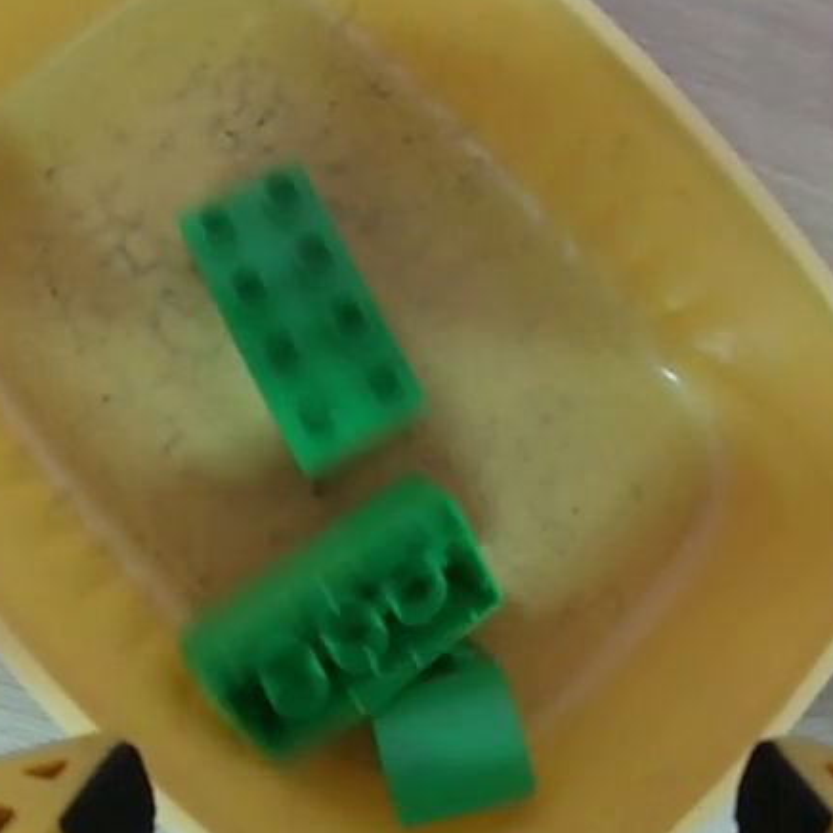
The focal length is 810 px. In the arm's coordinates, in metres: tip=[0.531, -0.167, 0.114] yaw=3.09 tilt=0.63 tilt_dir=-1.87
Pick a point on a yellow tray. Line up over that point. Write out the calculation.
Yellow tray: at (814, 430)
Going straight down, the gripper lands at: (387, 675)
Gap right in the image ≈ 0.094 m
Gap up in the image ≈ 0.051 m
Image right, in the arm's axes = (cos(yaw), sin(yaw)) = (cos(3.09), sin(3.09)) = (-0.999, 0.052)
Image up, in the arm's axes = (-sin(yaw), cos(yaw)) = (-0.052, -0.999)
Move = gap right * image right + gap up * image up = 0.094 * (-0.999, 0.052) + 0.051 * (-0.052, -0.999) = (-0.097, -0.046) m
Target = tip + move = (0.531, -0.167) + (-0.097, -0.046) = (0.434, -0.213) m
Length of the move = sqrt((-0.097)^2 + (-0.046)^2) = 0.107 m
Lined up before moving (within 0.02 m)? 0.107 >= 0.02, so no
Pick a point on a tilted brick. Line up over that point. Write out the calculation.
Tilted brick: at (342, 614)
Going straight down, the gripper lands at: (387, 675)
Gap right in the image ≈ -0.009 m
Gap up in the image ≈ 0.014 m
Image right, in the arm's axes = (cos(yaw), sin(yaw)) = (cos(3.09), sin(3.09)) = (-0.999, 0.052)
Image up, in the arm's axes = (-sin(yaw), cos(yaw)) = (-0.052, -0.999)
Move = gap right * image right + gap up * image up = -0.009 * (-0.999, 0.052) + 0.014 * (-0.052, -0.999) = (0.008, -0.014) m
Target = tip + move = (0.531, -0.167) + (0.008, -0.014) = (0.539, -0.181) m
Length of the move = sqrt(0.008^2 + (-0.014)^2) = 0.016 m
Lined up before moving (within 0.02 m)? 0.016 < 0.02, so yes
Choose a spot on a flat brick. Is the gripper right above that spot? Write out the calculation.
Flat brick: at (297, 316)
Going straight down, the gripper lands at: (387, 675)
Gap right in the image ≈ -0.020 m
Gap up in the image ≈ 0.076 m
Image right, in the arm's axes = (cos(yaw), sin(yaw)) = (cos(3.09), sin(3.09)) = (-0.999, 0.052)
Image up, in the arm's axes = (-sin(yaw), cos(yaw)) = (-0.052, -0.999)
Move = gap right * image right + gap up * image up = -0.020 * (-0.999, 0.052) + 0.076 * (-0.052, -0.999) = (0.016, -0.077) m
Target = tip + move = (0.531, -0.167) + (0.016, -0.077) = (0.547, -0.244) m
Length of the move = sqrt(0.016^2 + (-0.077)^2) = 0.079 m
Lined up (within 0.02 m)? 0.079 >= 0.02, so no
